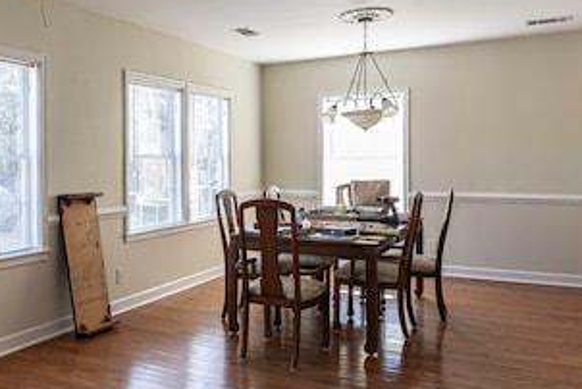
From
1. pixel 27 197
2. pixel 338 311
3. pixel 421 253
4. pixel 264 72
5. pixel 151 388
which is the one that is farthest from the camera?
pixel 264 72

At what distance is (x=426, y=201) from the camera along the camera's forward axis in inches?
276

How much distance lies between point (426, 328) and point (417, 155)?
264cm

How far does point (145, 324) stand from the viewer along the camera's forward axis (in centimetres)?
462

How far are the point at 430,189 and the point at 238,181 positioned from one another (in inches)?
84.0

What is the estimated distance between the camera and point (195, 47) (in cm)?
603

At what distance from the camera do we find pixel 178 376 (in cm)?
353

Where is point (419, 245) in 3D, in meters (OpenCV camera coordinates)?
(1.15, 0.47, 5.97)

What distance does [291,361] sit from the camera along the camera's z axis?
391 cm

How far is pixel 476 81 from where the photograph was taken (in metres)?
6.75

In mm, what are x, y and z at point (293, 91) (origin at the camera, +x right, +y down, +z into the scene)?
(-3, -1298, 7464)

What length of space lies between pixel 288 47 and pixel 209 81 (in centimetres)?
94

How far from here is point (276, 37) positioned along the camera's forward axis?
5.95 m

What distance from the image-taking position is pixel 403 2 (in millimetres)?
4863

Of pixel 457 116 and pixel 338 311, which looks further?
pixel 457 116

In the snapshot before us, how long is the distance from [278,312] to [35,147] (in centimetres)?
227

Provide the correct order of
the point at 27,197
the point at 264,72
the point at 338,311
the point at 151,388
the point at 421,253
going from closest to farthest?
the point at 151,388, the point at 27,197, the point at 338,311, the point at 421,253, the point at 264,72

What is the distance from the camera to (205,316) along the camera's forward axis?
16.1ft

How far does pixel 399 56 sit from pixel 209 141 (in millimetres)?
2380

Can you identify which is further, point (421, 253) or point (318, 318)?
point (421, 253)

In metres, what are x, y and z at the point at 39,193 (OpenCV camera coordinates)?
(-1.84, 0.00, 4.03)

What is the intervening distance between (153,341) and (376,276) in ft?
5.35

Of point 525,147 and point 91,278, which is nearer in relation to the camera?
point 91,278
